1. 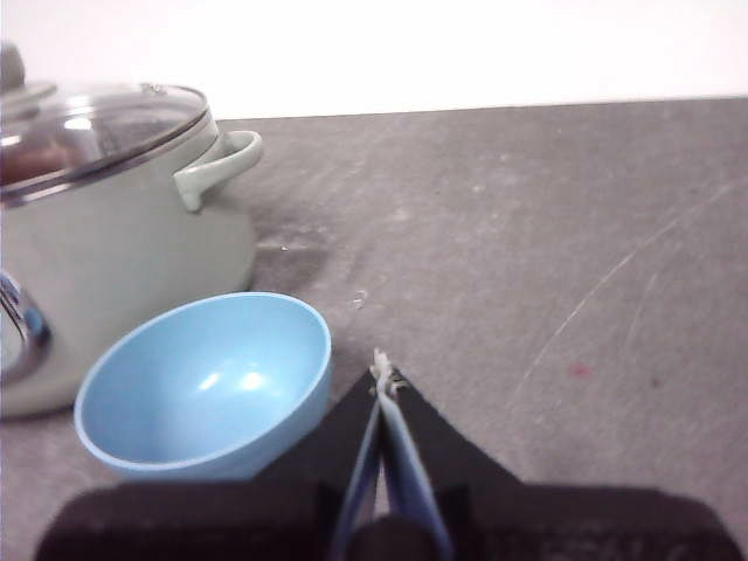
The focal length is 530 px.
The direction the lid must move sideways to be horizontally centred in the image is right.
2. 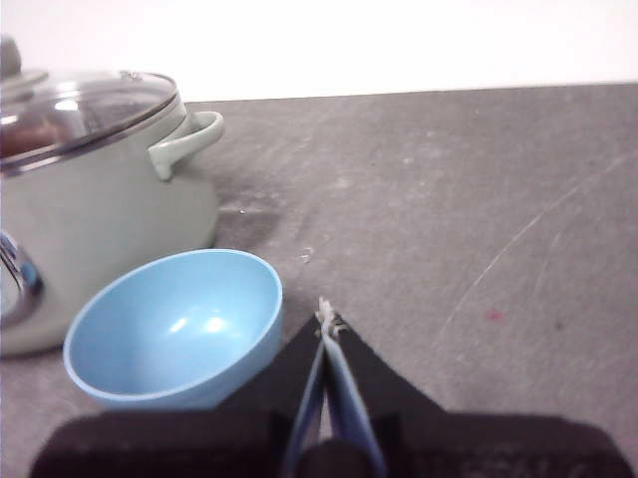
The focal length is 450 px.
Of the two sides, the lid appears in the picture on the left.
